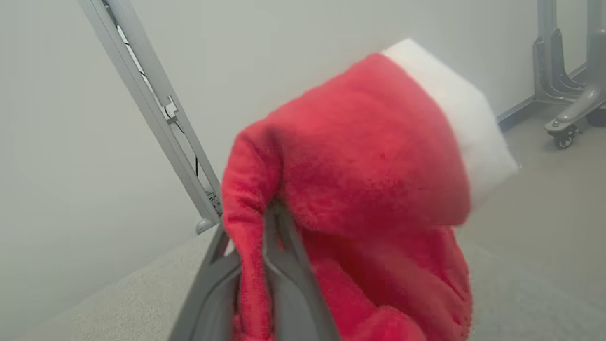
How far would I have to move to get from the spot at (38, 37) to the spot at (581, 332) in a straight line, in cm? Just the number.
71
Which is the more distant of the spot at (581, 332) and the spot at (38, 37)?
spot at (38, 37)
Quick one: depth of the spot at (193, 106), in cm? Just the number.
64
Camera distance of the spot at (132, 119), in cm? Just the number.
59
